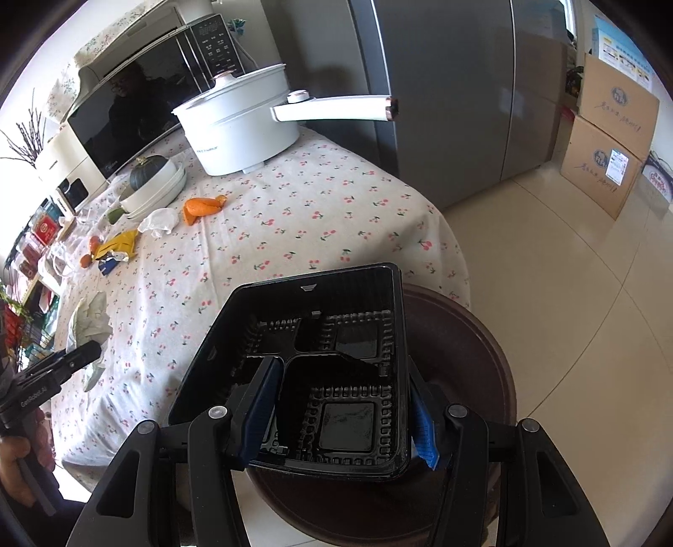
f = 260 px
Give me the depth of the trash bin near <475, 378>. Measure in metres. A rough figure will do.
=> 0.23 metres.
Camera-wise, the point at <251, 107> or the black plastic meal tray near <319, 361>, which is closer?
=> The black plastic meal tray near <319, 361>.
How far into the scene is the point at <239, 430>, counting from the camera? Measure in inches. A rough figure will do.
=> 3 inches.
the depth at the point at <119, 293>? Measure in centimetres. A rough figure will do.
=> 33 centimetres.
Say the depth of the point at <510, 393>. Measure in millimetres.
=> 176 millimetres.
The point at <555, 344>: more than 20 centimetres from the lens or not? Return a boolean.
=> True
